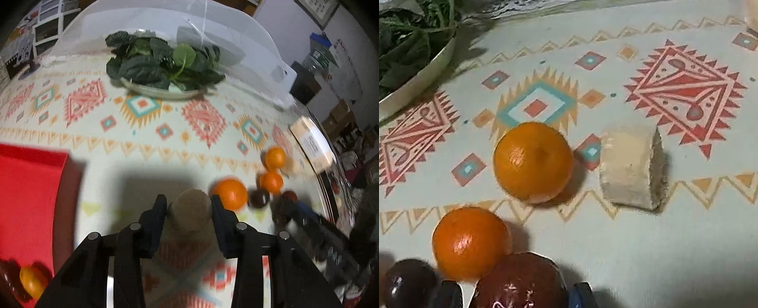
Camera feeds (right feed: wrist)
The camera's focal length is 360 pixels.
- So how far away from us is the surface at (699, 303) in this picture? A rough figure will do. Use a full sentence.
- In camera coordinates, the surface at (699, 303) has a depth of 12cm.
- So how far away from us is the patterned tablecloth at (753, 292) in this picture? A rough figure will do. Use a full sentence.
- In camera coordinates, the patterned tablecloth at (753, 292) has a depth of 12cm.
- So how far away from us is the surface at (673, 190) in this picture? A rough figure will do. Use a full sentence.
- In camera coordinates, the surface at (673, 190) has a depth of 16cm.
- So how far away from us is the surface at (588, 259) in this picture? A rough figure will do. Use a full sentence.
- In camera coordinates, the surface at (588, 259) has a depth of 14cm.
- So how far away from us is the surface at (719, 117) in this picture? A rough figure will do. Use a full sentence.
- In camera coordinates, the surface at (719, 117) has a depth of 18cm.
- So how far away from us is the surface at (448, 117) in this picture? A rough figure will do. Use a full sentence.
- In camera coordinates, the surface at (448, 117) has a depth of 24cm.
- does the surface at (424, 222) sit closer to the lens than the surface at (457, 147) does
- yes
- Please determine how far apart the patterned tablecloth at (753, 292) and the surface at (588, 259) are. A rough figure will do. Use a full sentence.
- The surface at (588, 259) lies at a distance from the patterned tablecloth at (753, 292) of about 7cm.
